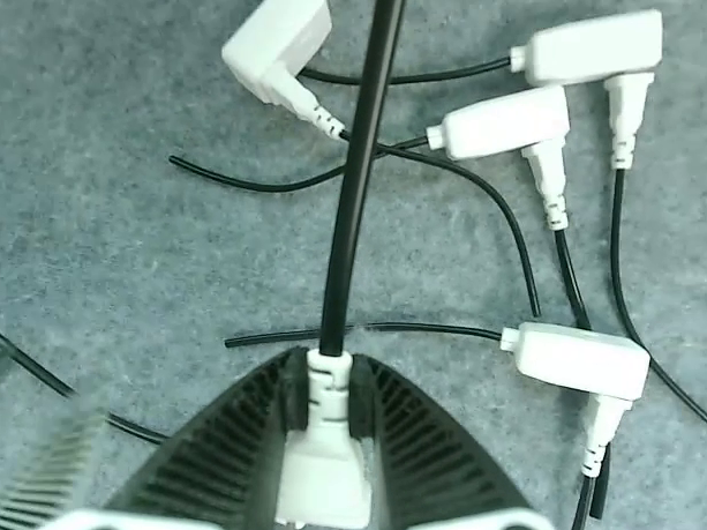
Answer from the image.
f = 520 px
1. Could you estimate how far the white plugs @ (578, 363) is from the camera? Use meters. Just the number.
0.21
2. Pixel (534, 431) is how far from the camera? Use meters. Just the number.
0.24
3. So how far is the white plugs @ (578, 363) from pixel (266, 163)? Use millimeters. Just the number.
163
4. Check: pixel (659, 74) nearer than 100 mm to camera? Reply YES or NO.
NO
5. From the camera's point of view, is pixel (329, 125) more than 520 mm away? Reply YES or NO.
NO
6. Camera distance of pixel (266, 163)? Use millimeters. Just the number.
249
